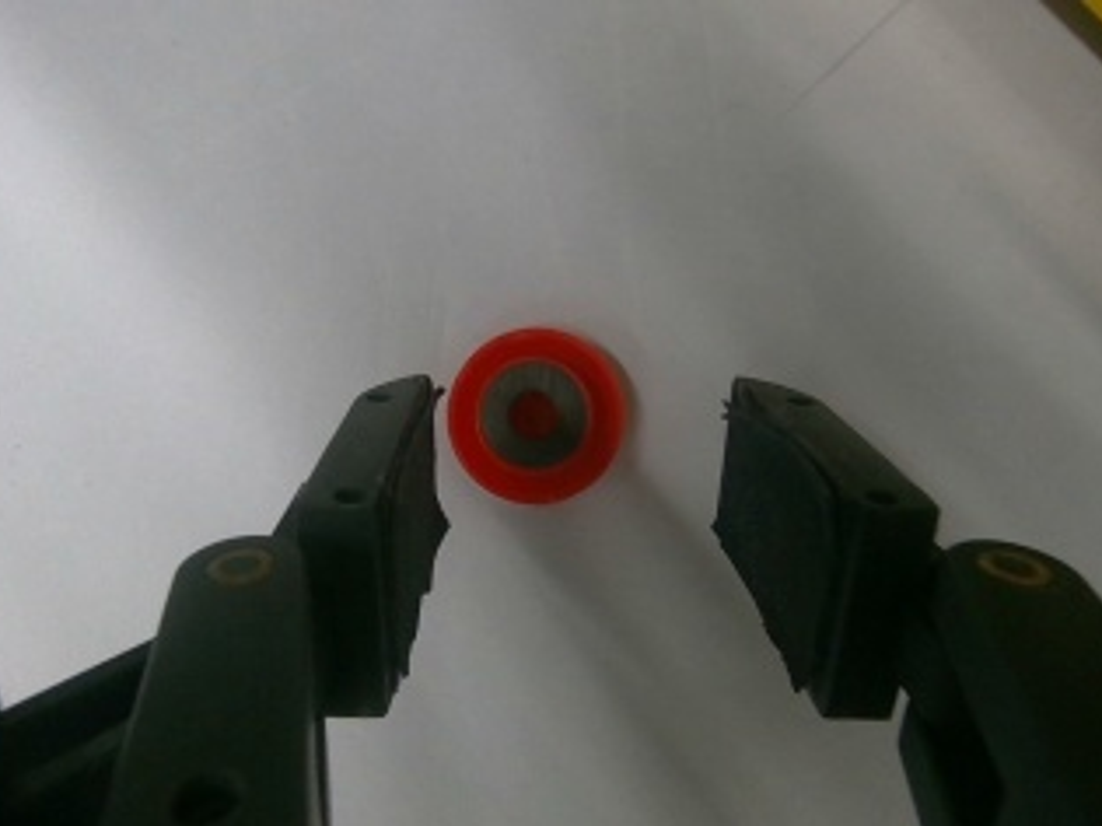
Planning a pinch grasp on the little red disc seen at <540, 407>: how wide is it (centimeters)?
2.9
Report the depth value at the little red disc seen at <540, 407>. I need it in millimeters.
127
